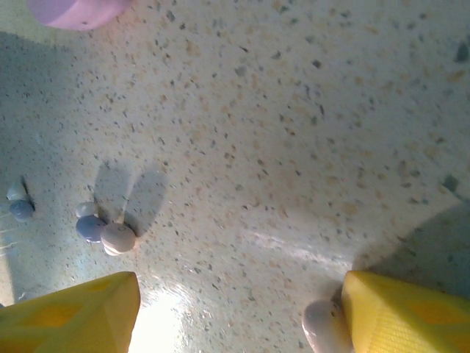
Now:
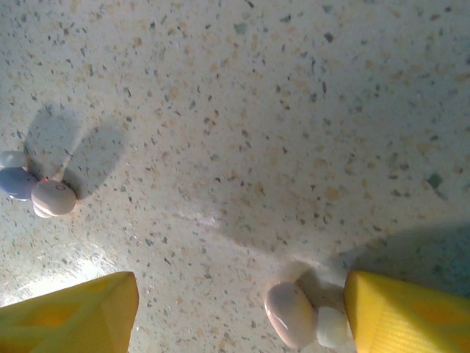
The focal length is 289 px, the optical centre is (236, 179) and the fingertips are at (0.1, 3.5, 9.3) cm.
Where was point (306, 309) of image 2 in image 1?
[343, 327]
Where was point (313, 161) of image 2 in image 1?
[326, 179]
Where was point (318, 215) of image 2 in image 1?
[340, 231]
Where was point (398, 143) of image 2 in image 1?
[403, 150]
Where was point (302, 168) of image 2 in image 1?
[317, 188]
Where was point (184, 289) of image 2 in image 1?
[233, 312]
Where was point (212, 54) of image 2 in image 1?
[221, 98]
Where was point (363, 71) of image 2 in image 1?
[355, 88]
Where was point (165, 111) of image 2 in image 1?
[192, 152]
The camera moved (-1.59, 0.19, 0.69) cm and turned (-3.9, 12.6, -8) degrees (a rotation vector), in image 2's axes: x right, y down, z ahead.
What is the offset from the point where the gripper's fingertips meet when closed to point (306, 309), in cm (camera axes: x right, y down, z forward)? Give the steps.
Match in image 1: (343, 327)
Lens distortion: small
Corrected for the turn = (343, 327) rotated by (3.9, -12.6, 8) degrees = (255, 305)
Shift in x = 255 − 306 = -51 px
Pixels from centre = 255 − 236 = 19 px
Depth = (focal length × move right − pixels from centre × move ahead) / shift = (289 × (-1.59) − 19 × 0.69) / (-51) = (-459.51 − 13.11) / (-51) = -472.62 / (-51) = 9.3 cm
Right of the camera = (x − centre x) × depth / focal length = (306 − 236) × 9.3 / 289 = 2.3 cm
Down from the camera = (y − centre y) × depth / focal length = (309 − 179) × 9.3 / 289 = 4.2 cm
From the fingertips = (right, down, depth) − fingertips = (2.3, 4.2, 9.3) − (0.1, 3.5, 9.3) = (2.2, 0.7, 0.0) cm
Between the fingers? maybe
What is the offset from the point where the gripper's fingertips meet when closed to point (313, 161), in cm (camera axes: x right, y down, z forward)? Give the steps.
Match in image 1: (326, 179)
Lens distortion: small
Corrected for the turn = (326, 179) rotated by (3.9, -12.6, 8) degrees = (260, 167)
Shift in x = 260 − 313 = -53 px
Pixels from centre = 260 − 236 = 24 px
Depth = (focal length × move right − pixels from centre × move ahead) / shift = (289 × (-1.59) − 24 × 0.69) / (-53) = (-459.51 − 16.56) / (-53) = -476.07 / (-53) = 9.0 cm
Right of the camera = (x − centre x) × depth / focal length = (313 − 236) × 9.0 / 289 = 2.4 cm
Down from the camera = (y − centre y) × depth / focal length = (161 − 179) × 9.0 / 289 = -0.6 cm
From the fingertips = (right, down, depth) − fingertips = (2.4, -0.6, 9.0) − (0.1, 3.5, 9.3) = (2.3, -4.1, -0.3) cm
Between the fingers? no
